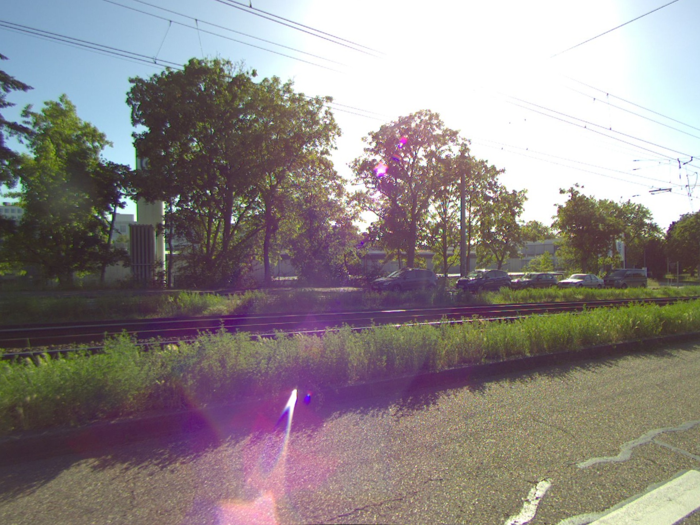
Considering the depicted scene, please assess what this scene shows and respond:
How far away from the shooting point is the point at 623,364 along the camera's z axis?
6442 mm

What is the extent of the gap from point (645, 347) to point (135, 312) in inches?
436

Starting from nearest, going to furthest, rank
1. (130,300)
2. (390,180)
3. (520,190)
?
1. (130,300)
2. (390,180)
3. (520,190)

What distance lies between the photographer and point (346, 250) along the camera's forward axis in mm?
39571

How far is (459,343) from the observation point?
623 cm

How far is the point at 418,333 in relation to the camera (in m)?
5.83

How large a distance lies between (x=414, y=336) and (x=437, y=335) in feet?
1.26

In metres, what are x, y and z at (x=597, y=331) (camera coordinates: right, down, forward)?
(4.60, 1.23, 7.98)

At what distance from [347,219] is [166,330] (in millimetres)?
30386

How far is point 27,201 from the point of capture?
2971 cm

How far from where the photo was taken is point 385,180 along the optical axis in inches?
1253

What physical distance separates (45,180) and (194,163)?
27.0 ft

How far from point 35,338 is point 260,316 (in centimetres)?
528

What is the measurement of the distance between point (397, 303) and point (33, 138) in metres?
28.6

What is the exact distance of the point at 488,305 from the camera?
53.7 ft

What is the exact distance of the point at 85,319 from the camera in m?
9.47

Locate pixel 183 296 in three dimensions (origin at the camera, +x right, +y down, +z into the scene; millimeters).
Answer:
(-4588, 912, 11901)

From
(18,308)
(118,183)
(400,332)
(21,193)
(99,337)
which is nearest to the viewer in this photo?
(400,332)

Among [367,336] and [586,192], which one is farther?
[586,192]

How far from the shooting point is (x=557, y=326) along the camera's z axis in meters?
7.41

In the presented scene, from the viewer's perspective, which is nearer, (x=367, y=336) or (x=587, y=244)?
(x=367, y=336)

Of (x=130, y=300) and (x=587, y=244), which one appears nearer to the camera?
(x=130, y=300)

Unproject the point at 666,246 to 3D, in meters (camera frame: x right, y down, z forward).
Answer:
(58.84, -2.83, 79.86)
